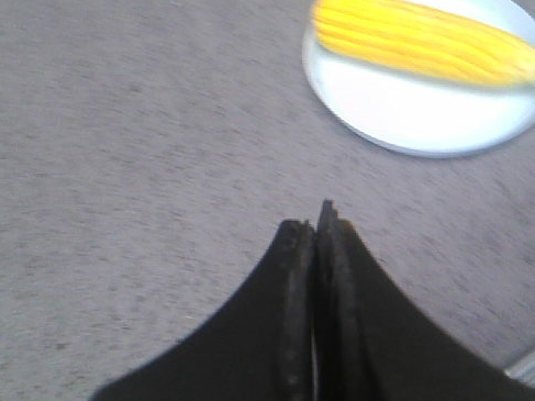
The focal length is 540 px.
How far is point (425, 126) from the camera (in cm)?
38.4
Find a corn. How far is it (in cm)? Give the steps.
Location: (363, 25)
Endpoints: (430, 76), (447, 12)
Apparent size = √((447 - 430)² + (76 - 12)²) = 66 px
Real size ≈ 4.6 cm
Depth = focal length × real size / apparent size = 540 × 4.6 / 66 = 37.6 cm
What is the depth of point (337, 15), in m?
0.399
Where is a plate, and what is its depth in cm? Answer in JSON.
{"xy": [409, 113], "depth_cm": 39.3}
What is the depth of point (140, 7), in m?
0.493
